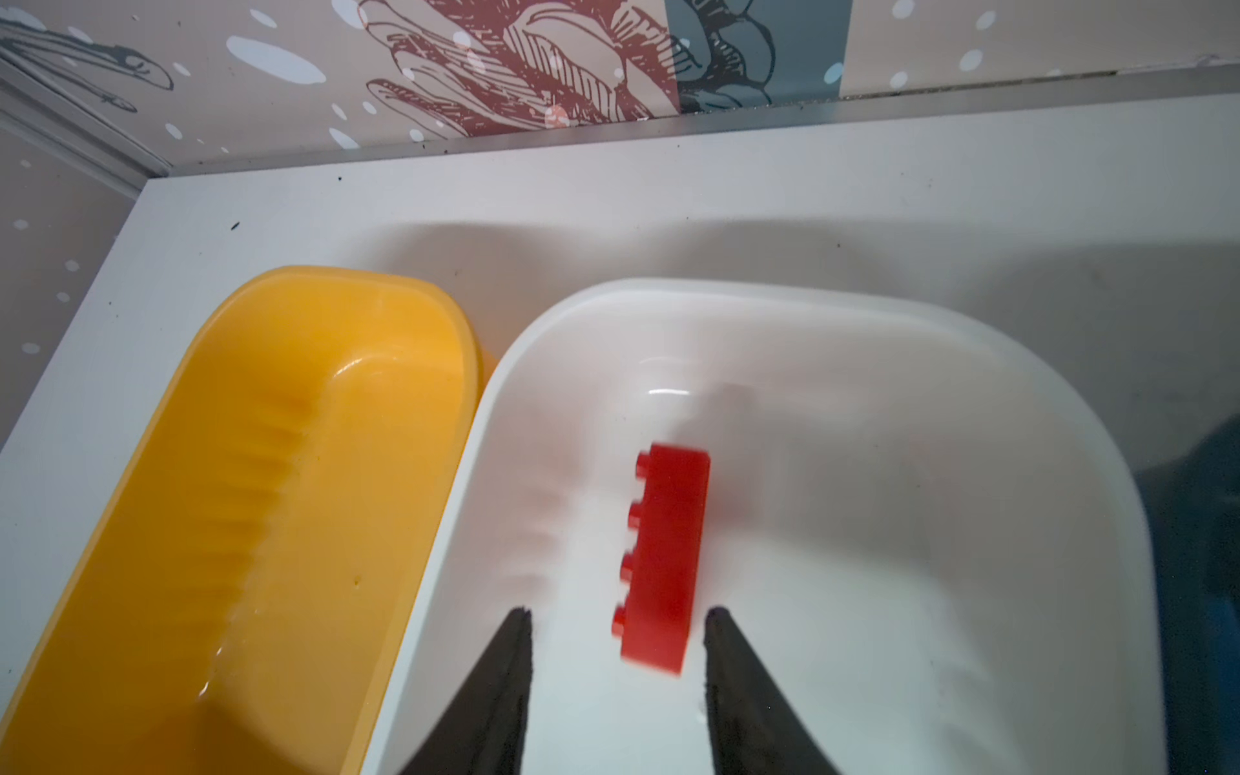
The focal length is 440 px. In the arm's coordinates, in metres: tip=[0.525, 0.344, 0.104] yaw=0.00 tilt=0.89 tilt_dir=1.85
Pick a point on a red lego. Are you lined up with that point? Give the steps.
Red lego: at (651, 620)
Where the gripper would land if lowered vertically: (670, 606)
Offset right in the image ≈ -0.006 m
Offset up in the image ≈ -0.004 m
Image right, in the arm's axes = (cos(yaw), sin(yaw)) = (cos(0.00), sin(0.00)) = (1.000, 0.000)
Image up, in the arm's axes = (-sin(yaw), cos(yaw)) = (0.000, 1.000)
Move = offset right * image right + offset up * image up = -0.006 * (1.000, 0.000) + (-0.004) * (0.000, 1.000) = (-0.006, -0.004) m
Target = tip + move = (0.525, 0.344) + (-0.006, -0.004) = (0.519, 0.340) m
Length of the move = sqrt((-0.006)^2 + (-0.004)^2) = 0.007 m
Lined up (within 0.02 m)? 0.007 < 0.02, so yes
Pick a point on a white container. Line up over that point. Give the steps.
White container: at (927, 571)
Where the gripper would land if lowered vertically: (670, 606)
Offset right in the image ≈ 0.083 m
Offset up in the image ≈ 0.009 m
Image right, in the arm's axes = (cos(yaw), sin(yaw)) = (cos(0.00), sin(0.00)) = (1.000, 0.000)
Image up, in the arm's axes = (-sin(yaw), cos(yaw)) = (0.000, 1.000)
Move = offset right * image right + offset up * image up = 0.083 * (1.000, 0.000) + 0.009 * (0.000, 1.000) = (0.083, 0.009) m
Target = tip + move = (0.525, 0.344) + (0.083, 0.009) = (0.608, 0.353) m
Length of the move = sqrt(0.083^2 + 0.009^2) = 0.083 m
Lined up to begin with (within 0.02 m)? 0.083 >= 0.02, so no
